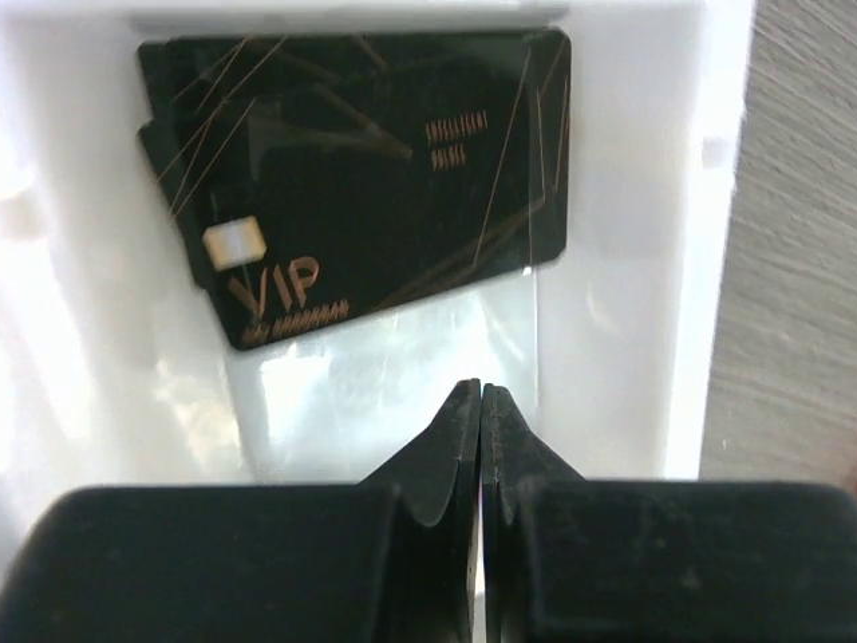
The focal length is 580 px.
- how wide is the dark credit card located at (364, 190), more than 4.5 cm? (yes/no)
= Yes.
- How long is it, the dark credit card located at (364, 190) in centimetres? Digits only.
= 9.3
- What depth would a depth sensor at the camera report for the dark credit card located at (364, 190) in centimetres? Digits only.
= 13.2
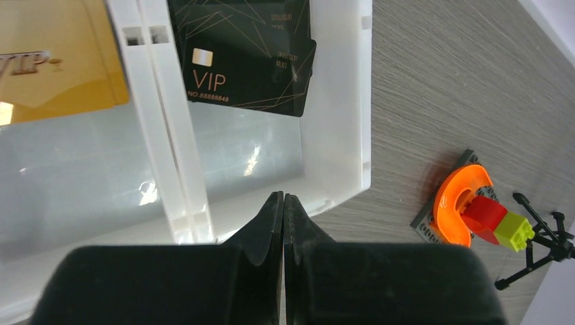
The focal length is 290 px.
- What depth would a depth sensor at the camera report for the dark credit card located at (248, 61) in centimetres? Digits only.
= 18.4
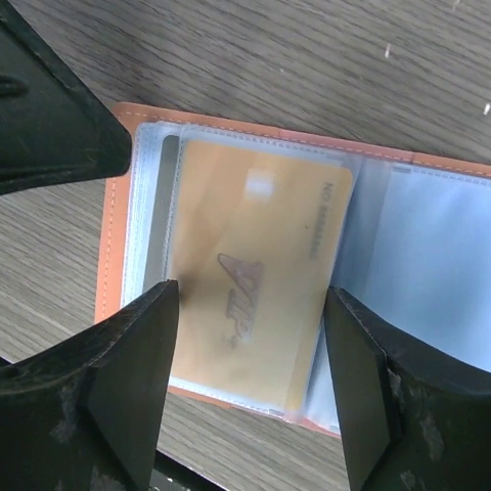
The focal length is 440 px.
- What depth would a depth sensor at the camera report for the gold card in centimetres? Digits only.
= 14.2
